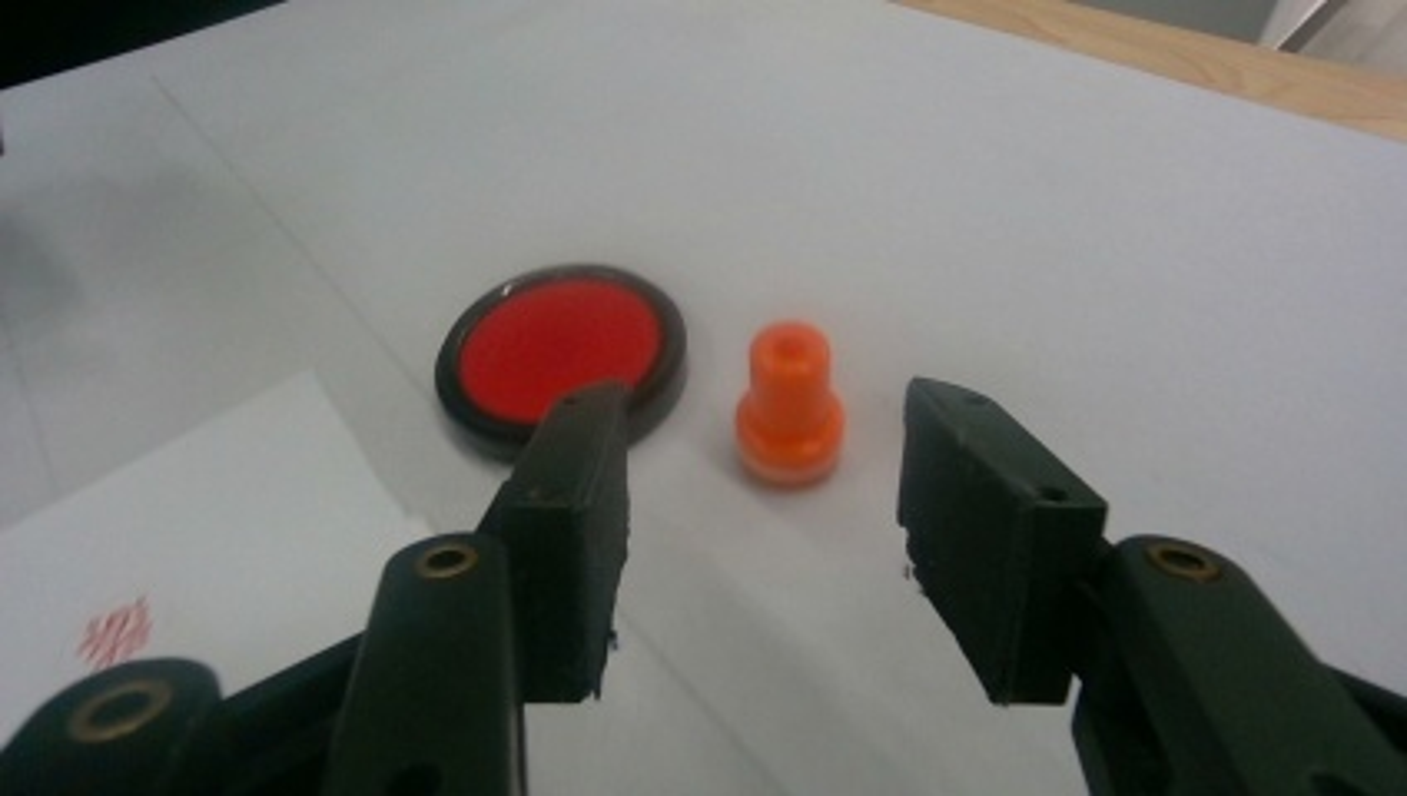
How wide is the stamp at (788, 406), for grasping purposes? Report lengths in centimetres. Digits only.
2.5
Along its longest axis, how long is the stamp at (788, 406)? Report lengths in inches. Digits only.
1.5
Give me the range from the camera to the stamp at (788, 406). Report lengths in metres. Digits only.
0.167
